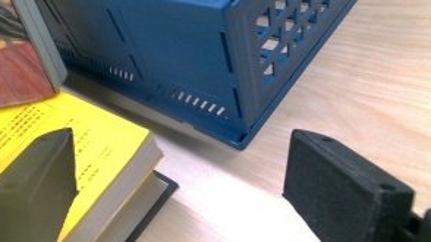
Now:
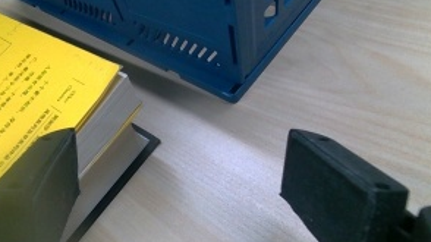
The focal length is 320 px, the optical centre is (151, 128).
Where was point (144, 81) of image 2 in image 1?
[162, 130]
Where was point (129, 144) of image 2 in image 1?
[152, 188]
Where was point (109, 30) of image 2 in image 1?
[130, 87]
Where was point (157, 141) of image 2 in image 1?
[175, 185]
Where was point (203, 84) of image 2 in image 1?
[213, 134]
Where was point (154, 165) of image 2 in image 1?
[173, 206]
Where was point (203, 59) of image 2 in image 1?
[212, 113]
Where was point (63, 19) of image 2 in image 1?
[89, 78]
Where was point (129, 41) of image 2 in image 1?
[148, 97]
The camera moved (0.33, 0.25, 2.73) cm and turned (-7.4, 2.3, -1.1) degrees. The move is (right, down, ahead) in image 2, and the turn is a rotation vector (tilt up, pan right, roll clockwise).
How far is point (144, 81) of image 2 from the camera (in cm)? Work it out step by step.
Same point in image 1: (162, 130)
Lens distortion: small
With the camera's turn undone = (162, 130) rotated by (7.4, -2.3, 1.1) degrees = (150, 89)
Parallax in y = 89 − 81 = 8 px, too small to triangulate
Estimated depth ≈ 20.0 cm
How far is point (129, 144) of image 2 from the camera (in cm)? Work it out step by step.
Same point in image 1: (152, 188)
Lens distortion: small
With the camera's turn undone = (152, 188) rotated by (7.4, -2.3, 1.1) degrees = (138, 146)
Parallax in x = 138 − 129 = 9 px, too small to triangulate
Estimated depth ≈ 17.6 cm
